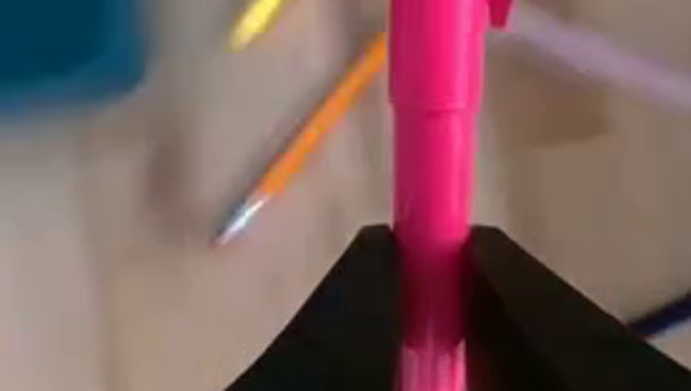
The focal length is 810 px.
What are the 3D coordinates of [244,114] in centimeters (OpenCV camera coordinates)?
(-3.5, -2.9, 28.3)

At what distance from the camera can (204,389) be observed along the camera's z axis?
278mm

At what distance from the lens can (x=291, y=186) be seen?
0.922 feet

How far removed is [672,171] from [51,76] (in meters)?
0.219

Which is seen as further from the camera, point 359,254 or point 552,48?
point 552,48

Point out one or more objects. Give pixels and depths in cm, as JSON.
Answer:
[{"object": "pink pen", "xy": [436, 23], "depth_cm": 9.2}]

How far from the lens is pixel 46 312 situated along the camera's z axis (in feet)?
0.922

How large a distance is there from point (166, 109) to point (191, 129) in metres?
0.011

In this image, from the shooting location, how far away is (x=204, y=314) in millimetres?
280

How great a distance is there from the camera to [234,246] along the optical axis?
28.1cm

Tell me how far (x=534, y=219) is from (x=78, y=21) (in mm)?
174

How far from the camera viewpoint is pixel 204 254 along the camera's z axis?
0.281m

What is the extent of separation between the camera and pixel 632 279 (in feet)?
0.907

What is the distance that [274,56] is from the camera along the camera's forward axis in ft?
0.931

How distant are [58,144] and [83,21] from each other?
4.4 centimetres

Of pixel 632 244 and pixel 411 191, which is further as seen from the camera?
pixel 632 244

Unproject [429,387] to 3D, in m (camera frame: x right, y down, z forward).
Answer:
(0.010, 0.023, 0.102)
